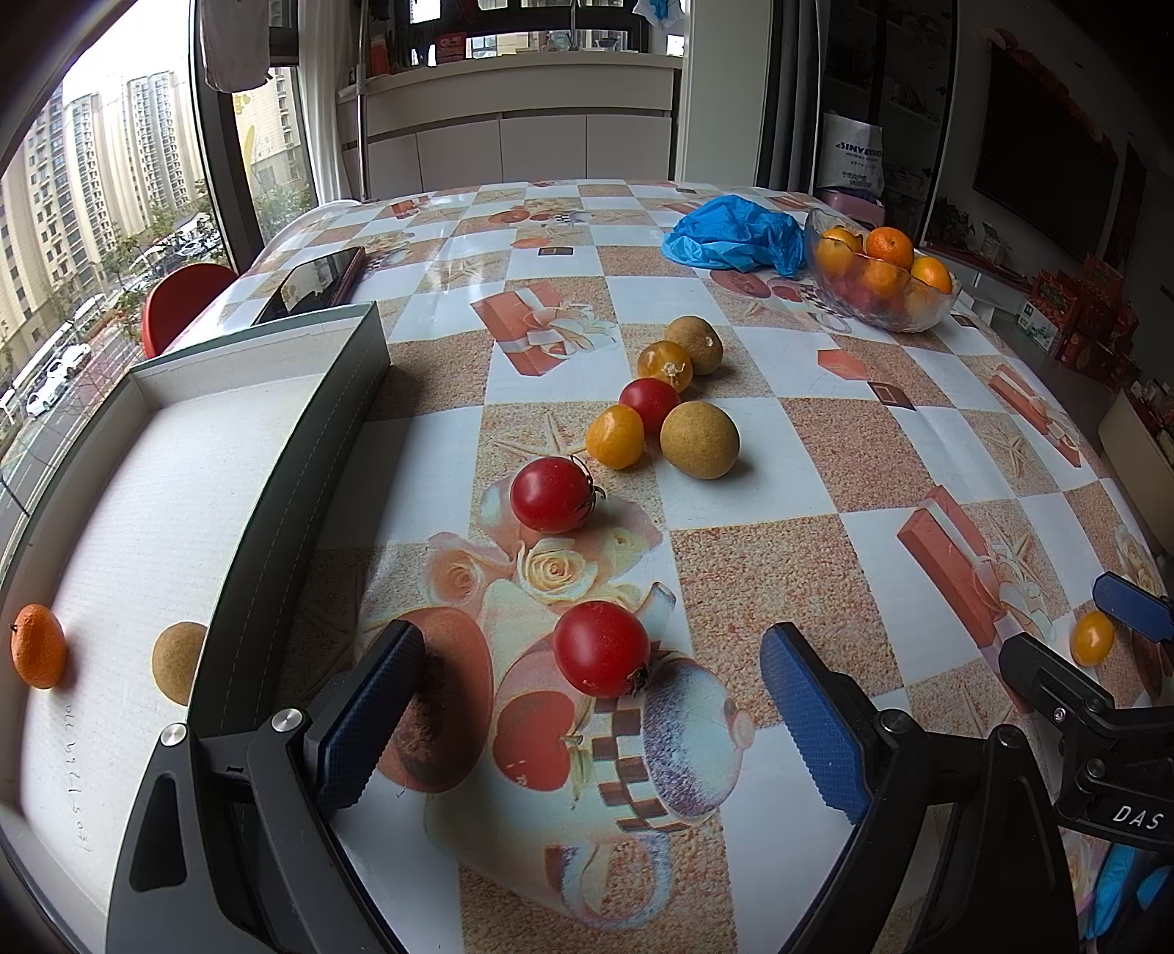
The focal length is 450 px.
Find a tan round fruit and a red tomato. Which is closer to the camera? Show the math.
Tan round fruit: at (698, 435), depth ~ 14.3 cm
Red tomato: at (601, 643), depth ~ 10.0 cm
Compare the depths: 10.0 < 14.3
Closer to the camera: red tomato
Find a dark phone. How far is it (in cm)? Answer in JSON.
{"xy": [320, 282], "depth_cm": 27.6}
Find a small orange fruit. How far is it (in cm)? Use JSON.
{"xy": [886, 243], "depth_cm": 23.9}
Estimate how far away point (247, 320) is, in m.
0.263
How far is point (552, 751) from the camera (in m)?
0.101
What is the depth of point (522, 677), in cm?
11.3
